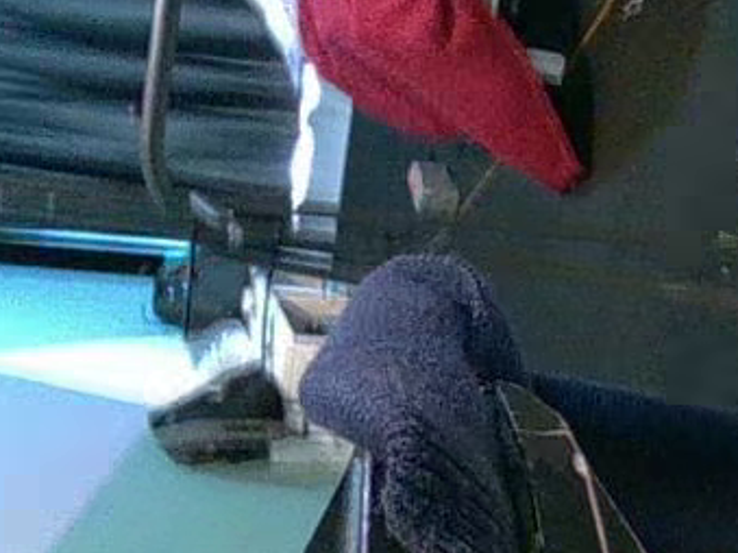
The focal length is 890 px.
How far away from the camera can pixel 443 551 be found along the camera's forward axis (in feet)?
0.224

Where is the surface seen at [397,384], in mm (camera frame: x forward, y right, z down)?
(82, 3, 10)

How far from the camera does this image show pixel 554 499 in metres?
0.074

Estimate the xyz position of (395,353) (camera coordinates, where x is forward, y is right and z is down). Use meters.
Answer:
(0.090, 0.003, 0.008)

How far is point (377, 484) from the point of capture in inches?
3.02

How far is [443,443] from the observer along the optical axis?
7.5 centimetres

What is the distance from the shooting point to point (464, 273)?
112mm

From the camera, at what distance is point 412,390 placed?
0.081m

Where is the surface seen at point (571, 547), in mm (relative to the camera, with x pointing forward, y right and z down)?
(70, 16, 22)

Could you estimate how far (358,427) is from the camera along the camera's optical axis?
0.081m

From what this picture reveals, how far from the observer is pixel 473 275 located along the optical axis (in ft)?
0.372

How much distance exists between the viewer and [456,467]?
0.240ft
